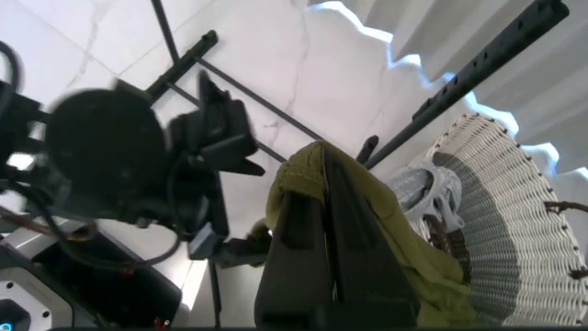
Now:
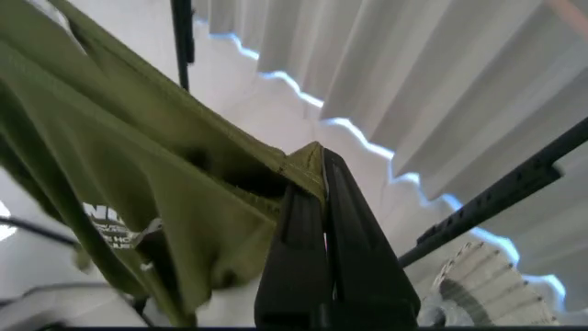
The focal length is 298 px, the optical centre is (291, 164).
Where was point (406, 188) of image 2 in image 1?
[406, 70]
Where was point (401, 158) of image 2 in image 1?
[401, 39]
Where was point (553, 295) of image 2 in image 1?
[547, 161]
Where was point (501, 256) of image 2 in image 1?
[496, 124]
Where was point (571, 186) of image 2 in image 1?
[584, 44]
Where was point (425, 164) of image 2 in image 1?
[426, 42]
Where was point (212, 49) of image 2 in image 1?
out of view
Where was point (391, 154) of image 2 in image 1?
[390, 37]
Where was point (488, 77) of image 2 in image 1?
out of view
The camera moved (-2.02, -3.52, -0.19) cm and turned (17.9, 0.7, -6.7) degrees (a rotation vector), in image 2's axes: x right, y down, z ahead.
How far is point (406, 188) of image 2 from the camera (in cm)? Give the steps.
In image 1: (406, 70)
Lens distortion: small
With the camera's turn undone = (406, 70) rotated by (-17.9, -0.7, 6.7) degrees = (402, 179)
Shift in y = 179 - 188 = -9 px, too small to triangulate
Depth by eye ~ 127.7 cm
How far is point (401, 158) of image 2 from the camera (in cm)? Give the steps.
In image 1: (401, 39)
Lens distortion: small
With the camera's turn undone = (401, 39) rotated by (-17.9, -0.7, 6.7) degrees = (397, 151)
Shift in y = 151 - 158 = -7 px, too small to triangulate
Depth by eye ~ 124.1 cm
